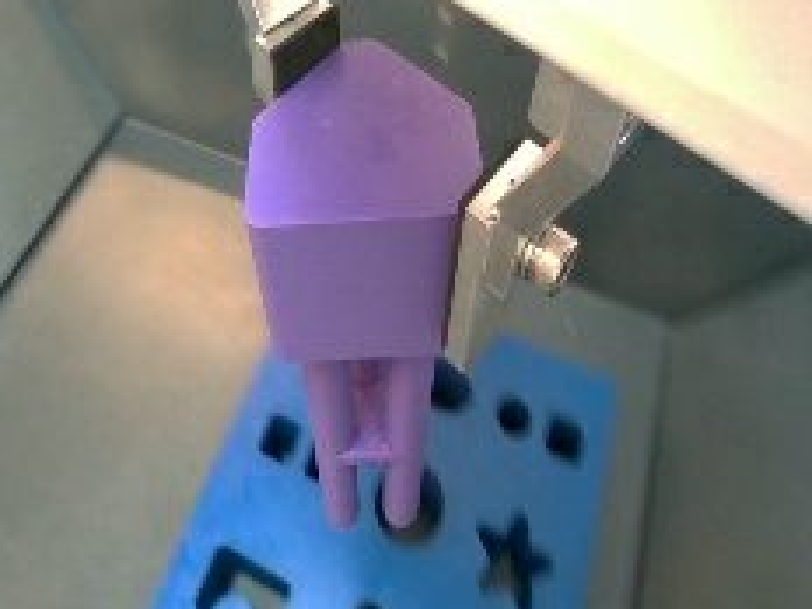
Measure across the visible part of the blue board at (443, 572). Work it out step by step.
Real span ~ 23.5 cm
Edge pixels: (186, 530), (583, 596)
Span in pixels = sqrt((583 - 186)**2 + (596 - 530)**2) = 402 px
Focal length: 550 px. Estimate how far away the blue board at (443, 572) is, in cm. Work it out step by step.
Distance = focal length * real span / span in pixels = 550 * 23.5 / 402 = 32.2 cm
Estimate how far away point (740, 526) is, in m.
0.316
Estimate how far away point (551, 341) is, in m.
0.432
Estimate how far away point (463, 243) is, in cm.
11.0
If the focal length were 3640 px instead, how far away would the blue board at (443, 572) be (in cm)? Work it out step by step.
Distance = focal length * real span / span in pixels = 3640 * 23.5 / 402 = 212.8 cm
